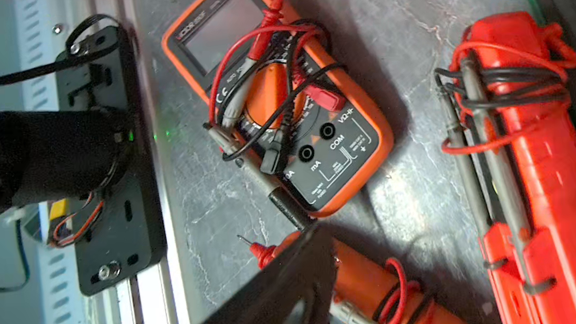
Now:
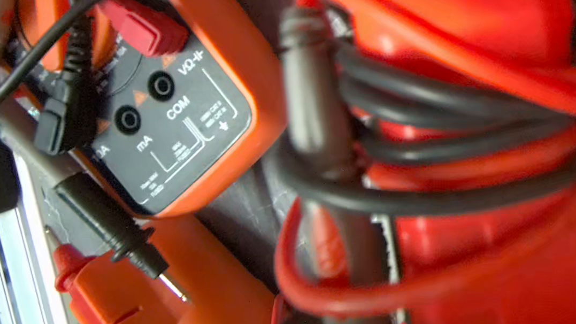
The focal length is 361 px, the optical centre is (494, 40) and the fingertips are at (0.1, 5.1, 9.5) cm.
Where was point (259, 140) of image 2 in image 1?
[381, 155]
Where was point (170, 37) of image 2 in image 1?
[340, 101]
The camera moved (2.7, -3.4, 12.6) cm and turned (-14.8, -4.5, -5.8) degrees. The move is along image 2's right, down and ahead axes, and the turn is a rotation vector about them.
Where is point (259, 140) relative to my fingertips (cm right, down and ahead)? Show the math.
In image 1: (381, 155)
Lens distortion: small
Without the rotation = (381, 155) rotated by (14.8, 4.5, 5.8) degrees = (410, 47)
Shift in x = 410 − 259 = 151 px
Pixels from centre = 410 − 494 = -84 px
Depth = (focal length × move right − pixels from centre × move ahead) / shift = (361 × 2.7 − (-84) × 12.6) / 151 = (974.7 − (-1058.4)) / 151 = 2033.1 / 151 = 13.5 cm
Right of the camera ≈ -8.8 cm
Down from the camera ≈ 3.5 cm
Offset = (right, down, depth) − fingertips = (-8.8, 3.5, 13.5) − (0.1, 5.1, 9.5) = (-8.9, -1.6, 4.0) cm
Would the fingertips close on that exact spot? no
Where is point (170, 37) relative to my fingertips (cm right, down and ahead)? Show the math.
In image 1: (340, 101)
Lens distortion: small
Without the rotation = (340, 101) rotated by (14.8, 4.5, 5.8) degrees = (373, -7)
Shift in x = 373 − 170 = 203 px
Pixels from centre = 373 − 494 = -121 px
Depth = (focal length × move right − pixels from centre × move ahead) / shift = (361 × 2.7 − (-121) × 12.6) / 203 = (974.7 − (-1524.6)) / 203 = 2499.3 / 203 = 12.3 cm
Right of the camera = (x − centre x) × depth / focal length = (170 − 494) × 12.3 / 361 = -11.0 cm
Down from the camera = (y − centre y) × depth / focal length = (37 − 40) × 12.3 / 361 = -0.1 cm
Offset = (right, down, depth) − fingertips = (-11.0, -0.1, 12.3) − (0.1, 5.1, 9.5) = (-11.1, -5.2, 2.8) cm
Would the fingertips close on that exact spot? no
